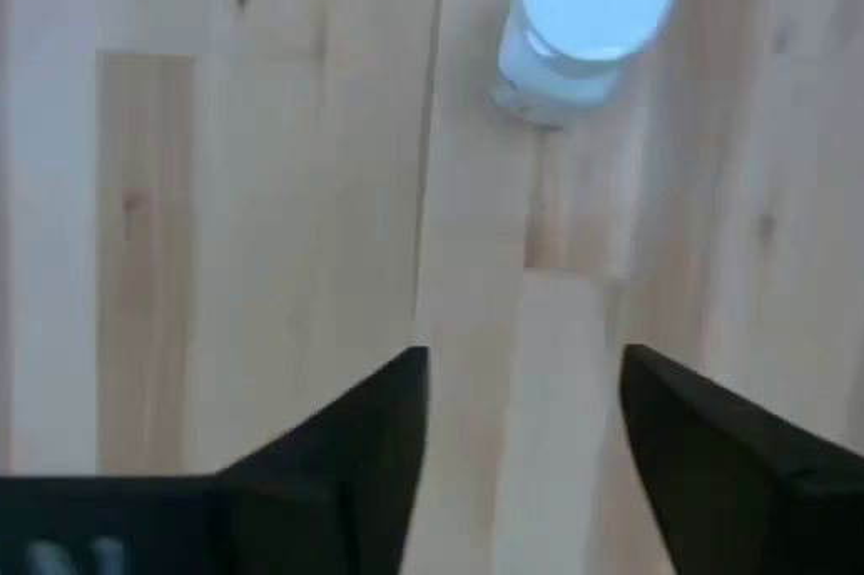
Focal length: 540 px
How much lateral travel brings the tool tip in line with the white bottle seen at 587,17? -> right 17 mm
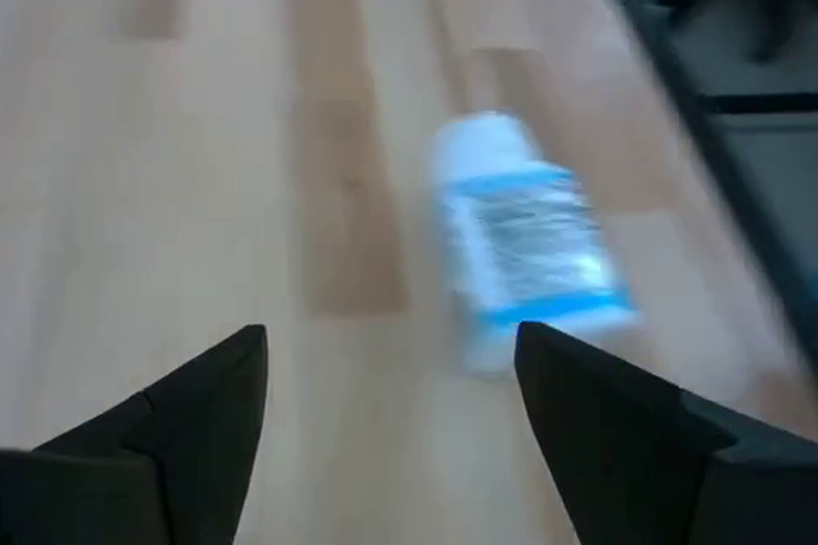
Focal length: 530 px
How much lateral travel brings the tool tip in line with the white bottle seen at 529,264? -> right 46 mm
